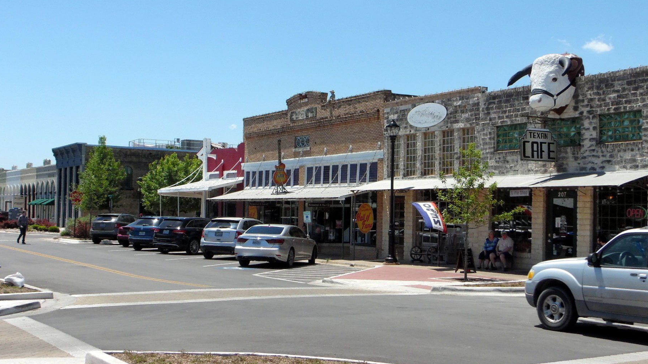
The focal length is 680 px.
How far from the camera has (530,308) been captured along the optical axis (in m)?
13.6

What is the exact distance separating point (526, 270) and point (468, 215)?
3906 mm

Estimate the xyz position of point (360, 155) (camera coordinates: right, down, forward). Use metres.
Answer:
(1.56, -1.12, 29.13)

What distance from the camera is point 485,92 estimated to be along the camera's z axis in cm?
2369

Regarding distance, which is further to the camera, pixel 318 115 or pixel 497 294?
pixel 318 115

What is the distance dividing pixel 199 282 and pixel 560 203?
37.0 ft

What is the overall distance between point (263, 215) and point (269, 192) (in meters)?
2.37

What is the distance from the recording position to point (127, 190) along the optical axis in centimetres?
6156

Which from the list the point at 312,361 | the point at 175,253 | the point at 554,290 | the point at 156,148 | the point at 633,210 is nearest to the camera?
the point at 312,361

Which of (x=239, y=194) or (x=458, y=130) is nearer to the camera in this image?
(x=458, y=130)

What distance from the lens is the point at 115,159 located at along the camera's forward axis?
6092 centimetres

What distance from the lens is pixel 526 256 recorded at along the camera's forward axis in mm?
21969

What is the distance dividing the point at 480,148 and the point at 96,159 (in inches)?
1474

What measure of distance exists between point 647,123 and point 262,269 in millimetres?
12583

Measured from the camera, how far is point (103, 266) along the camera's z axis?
2262 cm

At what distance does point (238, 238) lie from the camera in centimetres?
2335

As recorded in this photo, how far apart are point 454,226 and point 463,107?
428 centimetres

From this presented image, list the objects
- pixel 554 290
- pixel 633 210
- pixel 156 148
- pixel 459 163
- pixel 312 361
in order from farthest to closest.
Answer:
pixel 156 148 → pixel 459 163 → pixel 633 210 → pixel 554 290 → pixel 312 361

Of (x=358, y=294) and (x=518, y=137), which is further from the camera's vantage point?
(x=518, y=137)

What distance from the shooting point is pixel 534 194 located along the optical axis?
71.1 feet

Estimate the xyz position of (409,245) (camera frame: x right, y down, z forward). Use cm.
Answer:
(328, 245, 2625)

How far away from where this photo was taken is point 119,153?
6164cm

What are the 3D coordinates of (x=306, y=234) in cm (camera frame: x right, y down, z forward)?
(-69, 207, 2697)
